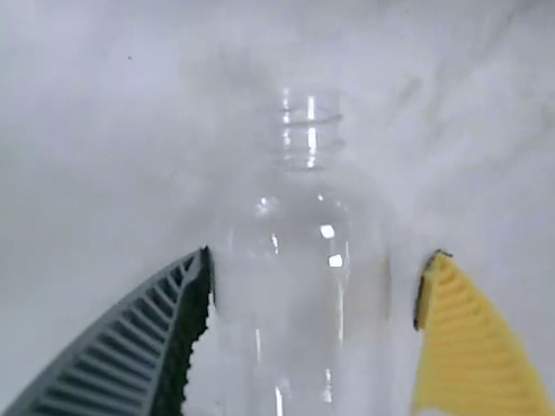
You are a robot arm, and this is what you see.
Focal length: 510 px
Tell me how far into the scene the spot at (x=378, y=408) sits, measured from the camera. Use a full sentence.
The estimated depth of the spot at (x=378, y=408) from the camera is 6.3 in.
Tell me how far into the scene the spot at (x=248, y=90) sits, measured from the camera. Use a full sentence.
The estimated depth of the spot at (x=248, y=90) from the camera is 5.2 in.
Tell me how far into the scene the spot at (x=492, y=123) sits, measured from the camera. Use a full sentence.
The estimated depth of the spot at (x=492, y=123) from the camera is 5.4 in.
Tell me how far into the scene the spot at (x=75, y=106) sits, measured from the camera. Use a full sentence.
The estimated depth of the spot at (x=75, y=106) from the camera is 5.2 in.
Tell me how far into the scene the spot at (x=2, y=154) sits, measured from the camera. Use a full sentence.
The estimated depth of the spot at (x=2, y=154) from the camera is 5.3 in.
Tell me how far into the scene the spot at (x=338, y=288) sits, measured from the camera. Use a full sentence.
The estimated depth of the spot at (x=338, y=288) from the camera is 5.8 in.
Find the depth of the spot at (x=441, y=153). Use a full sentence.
Looking through the camera, the spot at (x=441, y=153) is about 5.4 in away.
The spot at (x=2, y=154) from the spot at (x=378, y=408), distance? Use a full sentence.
The spot at (x=378, y=408) lies at a distance from the spot at (x=2, y=154) of about 5.2 in.
